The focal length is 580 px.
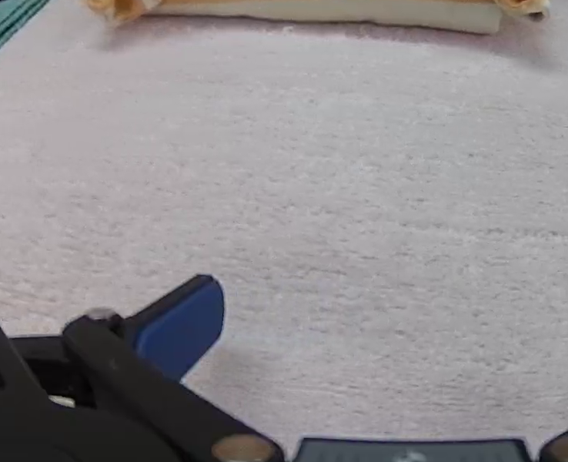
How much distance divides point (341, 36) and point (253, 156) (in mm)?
106

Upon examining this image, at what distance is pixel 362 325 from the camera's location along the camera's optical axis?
0.174 m

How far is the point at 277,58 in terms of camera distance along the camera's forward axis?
280 millimetres

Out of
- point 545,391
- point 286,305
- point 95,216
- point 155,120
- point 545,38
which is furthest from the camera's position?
point 545,38

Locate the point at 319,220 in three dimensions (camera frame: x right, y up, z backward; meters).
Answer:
(0.012, 0.004, -0.205)

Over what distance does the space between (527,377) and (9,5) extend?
368 mm

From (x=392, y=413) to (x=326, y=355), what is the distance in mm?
26

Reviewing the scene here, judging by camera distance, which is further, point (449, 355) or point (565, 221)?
point (565, 221)

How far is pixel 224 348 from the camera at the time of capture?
170mm

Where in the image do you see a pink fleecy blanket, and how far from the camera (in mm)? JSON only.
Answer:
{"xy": [436, 171], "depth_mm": 221}

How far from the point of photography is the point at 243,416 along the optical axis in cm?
15.4

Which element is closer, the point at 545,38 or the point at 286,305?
the point at 286,305

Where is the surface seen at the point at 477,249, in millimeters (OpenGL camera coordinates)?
(66, -7, -192)

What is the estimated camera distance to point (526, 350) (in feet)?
0.536

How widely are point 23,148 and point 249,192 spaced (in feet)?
0.356

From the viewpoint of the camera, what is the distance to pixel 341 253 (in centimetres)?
19.4

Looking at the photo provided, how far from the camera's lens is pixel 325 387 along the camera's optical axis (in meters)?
0.160

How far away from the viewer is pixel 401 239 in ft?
0.645
